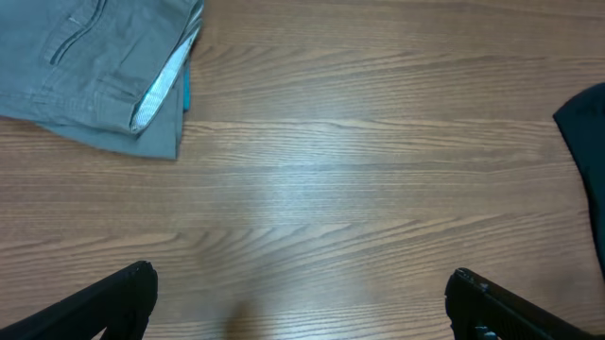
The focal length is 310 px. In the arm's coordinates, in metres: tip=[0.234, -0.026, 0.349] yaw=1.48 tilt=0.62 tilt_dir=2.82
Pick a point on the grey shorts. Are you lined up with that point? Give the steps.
Grey shorts: at (93, 52)
Going straight down, the gripper lands at: (262, 229)
Gap right in the picture ≈ -0.216 m
Gap up in the picture ≈ 0.215 m
Picture right, in the arm's axes = (cos(yaw), sin(yaw)) = (cos(1.48), sin(1.48)) = (0.091, 0.996)
Picture up, in the arm's axes = (-sin(yaw), cos(yaw)) = (-0.996, 0.091)
Move = gap right × picture right + gap up × picture up = -0.216 × (0.091, 0.996) + 0.215 × (-0.996, 0.091) = (-0.234, -0.196) m
New position = tip + move = (0.234, -0.026) + (-0.234, -0.196) = (0.000, -0.222) m
Length of the move = √((-0.234)² + (-0.196)²) = 0.305 m
Lined up (within 0.02 m)? 0.305 ≥ 0.02, so no
